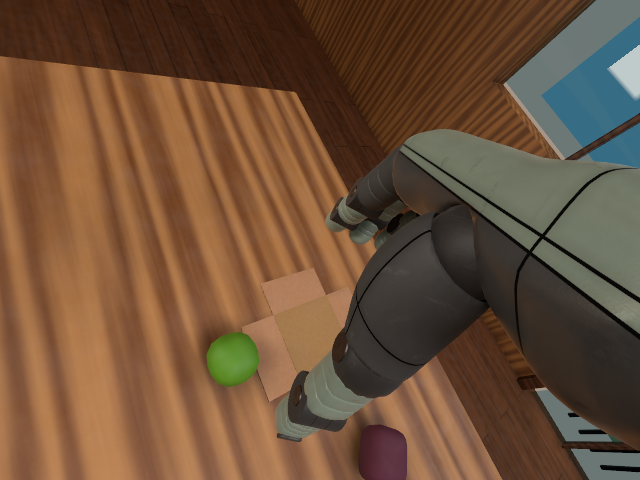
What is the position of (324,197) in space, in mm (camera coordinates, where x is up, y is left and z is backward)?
(84, -9, -632)

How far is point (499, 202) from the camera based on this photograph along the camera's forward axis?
0.078 meters

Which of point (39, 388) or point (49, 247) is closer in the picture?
point (39, 388)

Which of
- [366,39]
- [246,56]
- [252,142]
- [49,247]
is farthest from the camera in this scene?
[366,39]

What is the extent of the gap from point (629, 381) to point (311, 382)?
10.3cm

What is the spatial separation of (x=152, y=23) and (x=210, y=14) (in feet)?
1.640

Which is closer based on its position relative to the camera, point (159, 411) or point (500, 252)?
point (500, 252)

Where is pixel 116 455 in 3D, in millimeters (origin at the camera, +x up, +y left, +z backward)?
(-212, 200, -314)

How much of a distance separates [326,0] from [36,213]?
3.110 m

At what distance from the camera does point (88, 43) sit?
5.366 feet

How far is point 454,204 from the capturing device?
0.321 ft

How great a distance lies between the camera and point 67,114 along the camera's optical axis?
1.485ft

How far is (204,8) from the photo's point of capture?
226.5cm

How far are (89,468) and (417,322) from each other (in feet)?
1.228

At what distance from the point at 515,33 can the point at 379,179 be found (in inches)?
85.24

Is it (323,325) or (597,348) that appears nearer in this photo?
(597,348)

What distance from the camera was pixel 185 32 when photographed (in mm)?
2044

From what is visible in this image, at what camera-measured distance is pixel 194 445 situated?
1.141 ft

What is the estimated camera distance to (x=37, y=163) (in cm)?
40.3

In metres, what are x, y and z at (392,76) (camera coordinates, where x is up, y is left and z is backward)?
(1.209, -0.536, -2.363)

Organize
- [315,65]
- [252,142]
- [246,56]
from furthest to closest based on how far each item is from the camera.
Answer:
[315,65] → [246,56] → [252,142]

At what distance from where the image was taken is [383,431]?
16.33 inches

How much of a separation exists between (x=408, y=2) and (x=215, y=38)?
1330mm
